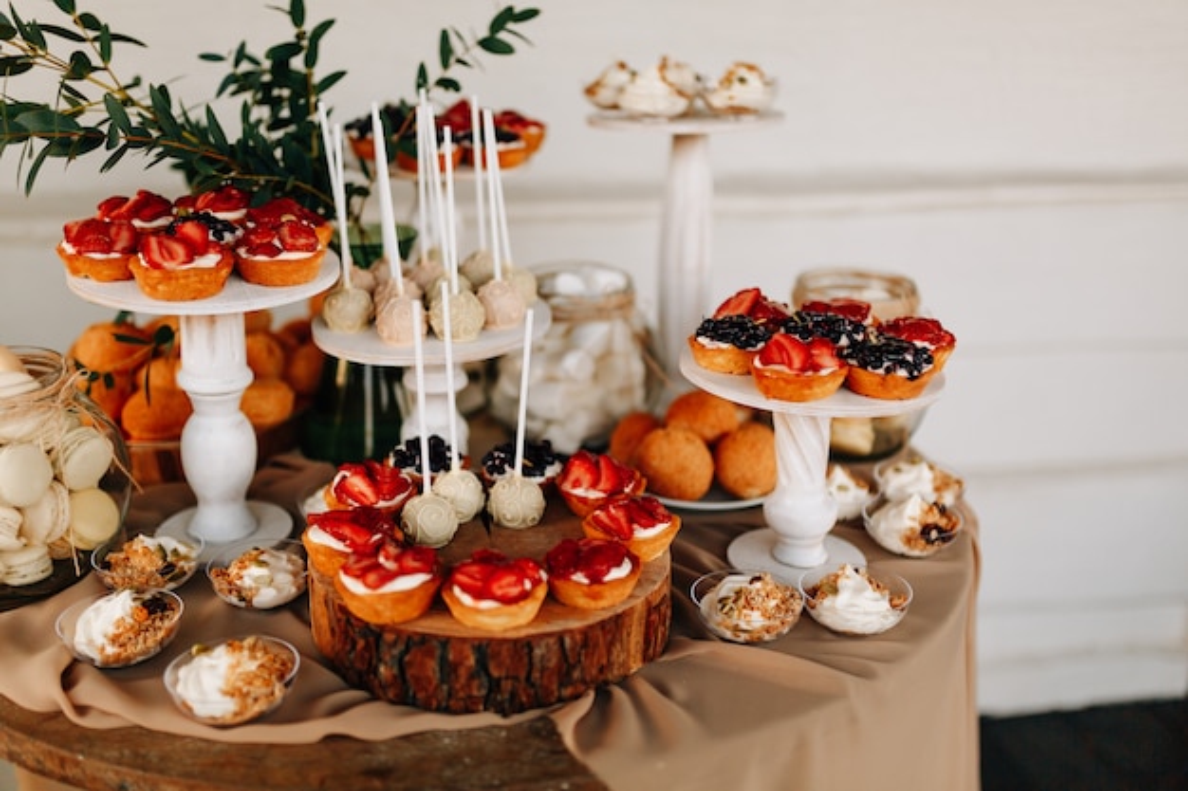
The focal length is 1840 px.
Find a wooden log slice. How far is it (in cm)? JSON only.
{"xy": [496, 655], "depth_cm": 121.2}
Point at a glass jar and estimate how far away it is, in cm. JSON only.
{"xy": [581, 359], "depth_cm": 158.2}
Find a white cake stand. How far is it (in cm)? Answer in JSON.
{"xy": [215, 401], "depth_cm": 142.0}
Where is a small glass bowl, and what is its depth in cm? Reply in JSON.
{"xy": [240, 683], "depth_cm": 120.8}
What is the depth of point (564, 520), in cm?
134.1
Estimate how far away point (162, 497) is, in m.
1.537
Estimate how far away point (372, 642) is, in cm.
123.3
